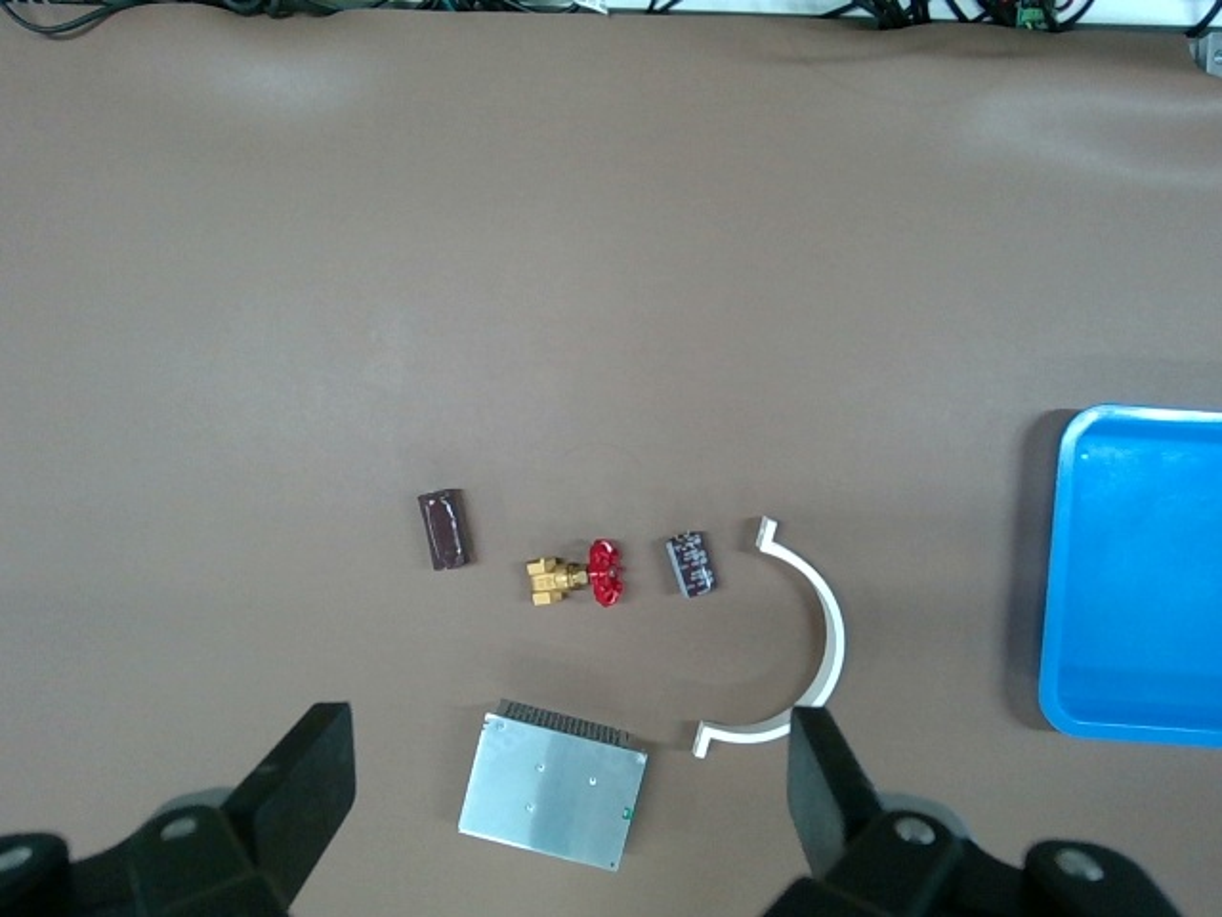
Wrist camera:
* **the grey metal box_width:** 13 cm
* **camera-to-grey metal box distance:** 57 cm
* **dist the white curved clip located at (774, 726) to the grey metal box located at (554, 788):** 18 cm
